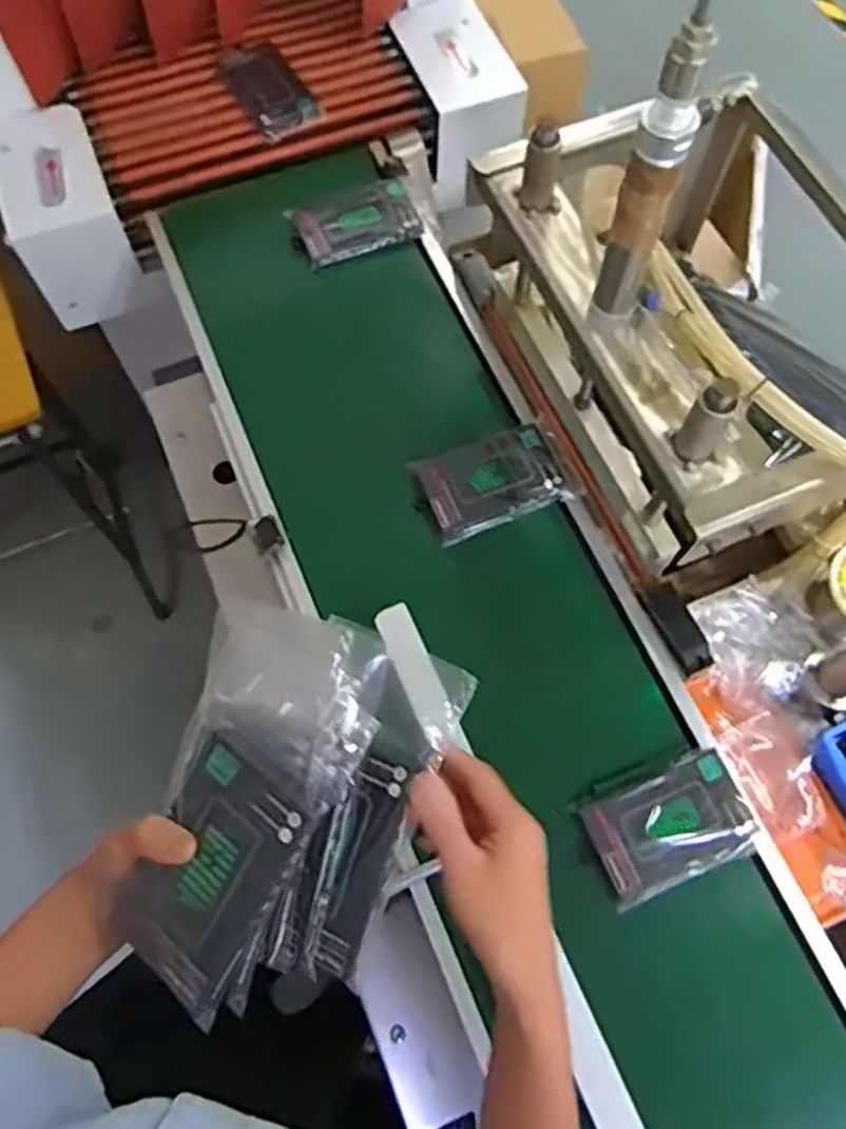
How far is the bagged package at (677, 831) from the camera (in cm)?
68.1
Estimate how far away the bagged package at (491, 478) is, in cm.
81.0
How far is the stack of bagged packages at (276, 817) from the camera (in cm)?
45.6
